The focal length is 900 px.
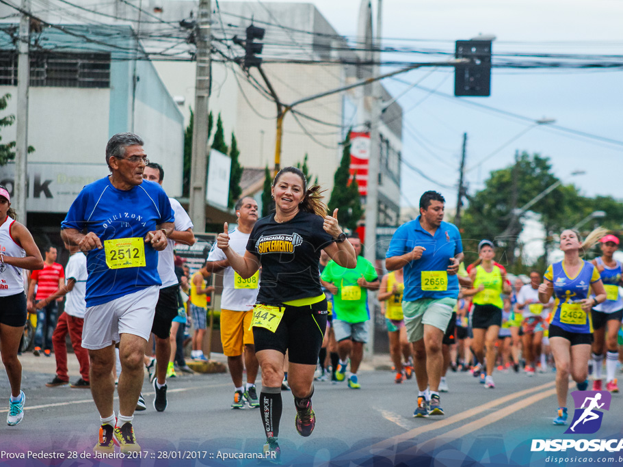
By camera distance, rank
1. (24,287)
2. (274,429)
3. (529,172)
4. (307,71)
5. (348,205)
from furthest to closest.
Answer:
(529,172) > (307,71) > (348,205) > (24,287) > (274,429)

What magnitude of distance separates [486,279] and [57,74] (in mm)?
13152

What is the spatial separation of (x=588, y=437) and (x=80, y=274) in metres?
6.50

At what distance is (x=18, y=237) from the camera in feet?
24.2

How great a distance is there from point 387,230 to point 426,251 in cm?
1695

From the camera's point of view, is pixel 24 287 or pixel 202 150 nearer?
pixel 24 287

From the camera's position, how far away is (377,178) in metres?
23.4

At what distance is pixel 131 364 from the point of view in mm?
5650

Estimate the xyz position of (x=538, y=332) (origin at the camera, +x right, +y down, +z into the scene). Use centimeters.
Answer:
(479, 209, 1890)

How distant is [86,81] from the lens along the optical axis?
895 inches

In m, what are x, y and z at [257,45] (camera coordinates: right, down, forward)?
(-1.15, -3.99, 18.99)

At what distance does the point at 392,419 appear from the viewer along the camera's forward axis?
8421 mm

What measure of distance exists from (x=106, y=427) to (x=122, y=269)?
1.02m

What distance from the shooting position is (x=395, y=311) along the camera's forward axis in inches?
579

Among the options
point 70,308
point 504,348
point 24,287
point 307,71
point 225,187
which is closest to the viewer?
point 24,287

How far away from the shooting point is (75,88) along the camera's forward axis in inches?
893

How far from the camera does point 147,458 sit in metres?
5.58

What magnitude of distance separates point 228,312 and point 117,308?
3.45 m

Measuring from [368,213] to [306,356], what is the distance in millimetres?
17128

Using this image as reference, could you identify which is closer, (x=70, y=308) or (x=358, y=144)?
(x=70, y=308)

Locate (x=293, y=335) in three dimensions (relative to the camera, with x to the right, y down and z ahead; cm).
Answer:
(-12, 67, 585)

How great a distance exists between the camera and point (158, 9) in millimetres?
28302

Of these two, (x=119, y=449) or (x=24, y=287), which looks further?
(x=24, y=287)
